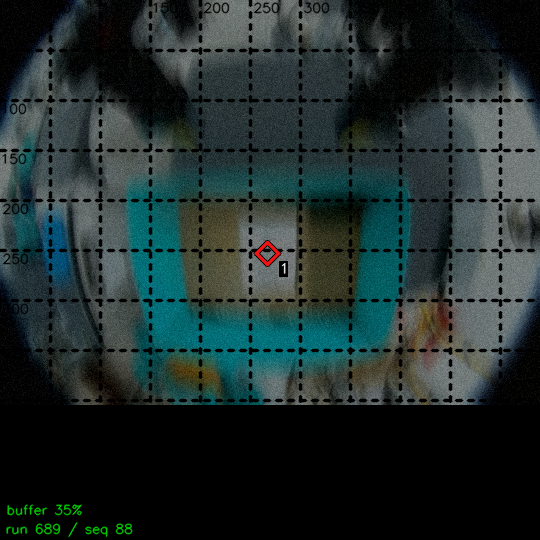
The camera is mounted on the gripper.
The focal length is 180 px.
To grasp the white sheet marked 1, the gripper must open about 114mm.
